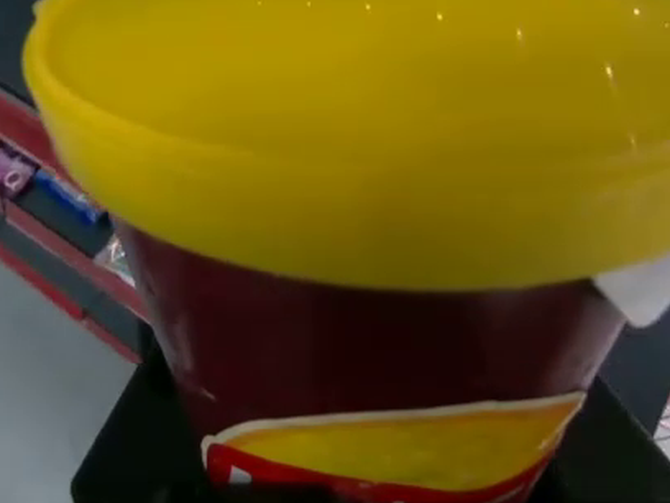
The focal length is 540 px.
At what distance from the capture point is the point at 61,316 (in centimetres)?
126.5

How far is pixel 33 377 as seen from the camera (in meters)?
1.205

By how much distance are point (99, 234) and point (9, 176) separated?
0.711 ft

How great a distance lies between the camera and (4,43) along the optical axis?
44.0cm

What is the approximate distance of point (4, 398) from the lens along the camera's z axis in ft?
3.900

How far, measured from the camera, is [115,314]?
1183 mm

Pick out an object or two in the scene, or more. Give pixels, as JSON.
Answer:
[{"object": "lid", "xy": [419, 104]}]

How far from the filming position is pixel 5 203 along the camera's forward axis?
2.898ft

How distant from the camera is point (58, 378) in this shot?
119.8 cm

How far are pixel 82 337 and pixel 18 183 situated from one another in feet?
1.610

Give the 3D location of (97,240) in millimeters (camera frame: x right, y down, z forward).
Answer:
(-369, -16, 815)

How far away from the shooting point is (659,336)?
0.302 metres

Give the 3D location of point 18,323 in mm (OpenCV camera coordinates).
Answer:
(-773, 175, 1268)
